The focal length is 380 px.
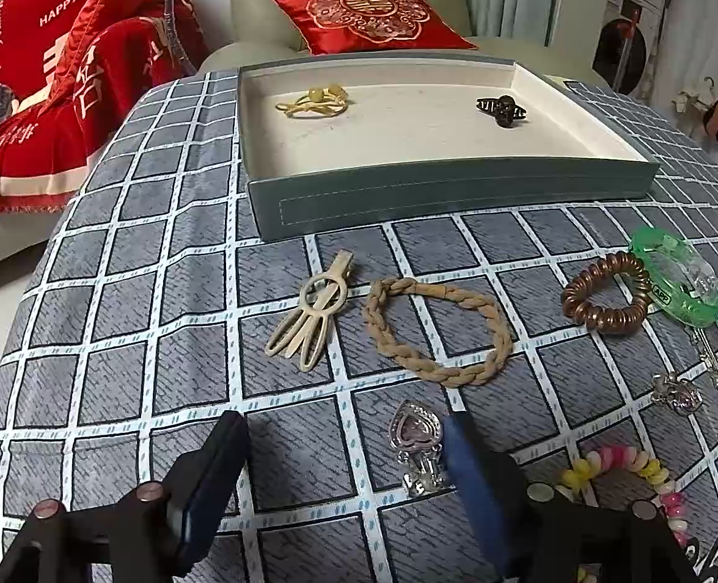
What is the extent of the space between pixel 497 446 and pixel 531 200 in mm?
150

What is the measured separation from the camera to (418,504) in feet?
0.346

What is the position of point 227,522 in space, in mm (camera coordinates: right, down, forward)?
(-42, 74, 99)

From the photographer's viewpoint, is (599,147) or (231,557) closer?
(231,557)

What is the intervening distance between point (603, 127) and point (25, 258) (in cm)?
153.7

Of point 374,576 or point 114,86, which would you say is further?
point 114,86

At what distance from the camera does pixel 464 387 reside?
133 millimetres

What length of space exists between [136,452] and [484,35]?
1480 mm

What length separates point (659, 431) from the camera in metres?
0.117

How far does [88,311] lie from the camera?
0.501ft

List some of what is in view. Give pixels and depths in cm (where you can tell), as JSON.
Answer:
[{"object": "cream clip", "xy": [312, 312], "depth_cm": 15.0}, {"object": "coiled brown spiral hair tie", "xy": [608, 296]}, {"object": "desk", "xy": [144, 330], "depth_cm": 14.7}, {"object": "silver heart-shaped pendant", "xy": [416, 443], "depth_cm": 11.8}, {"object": "shallow rectangular tray", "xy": [450, 196], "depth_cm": 18.8}, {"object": "glossy translucent green bangle", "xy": [682, 278]}]

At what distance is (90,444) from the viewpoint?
11.2 centimetres

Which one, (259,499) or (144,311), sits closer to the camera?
(259,499)

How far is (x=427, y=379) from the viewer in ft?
0.438

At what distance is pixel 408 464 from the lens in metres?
0.114

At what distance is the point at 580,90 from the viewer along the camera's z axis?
41.3 centimetres

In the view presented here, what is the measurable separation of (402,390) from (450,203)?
107mm

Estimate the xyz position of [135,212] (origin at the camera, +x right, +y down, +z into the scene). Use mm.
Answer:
(-136, -51, 199)
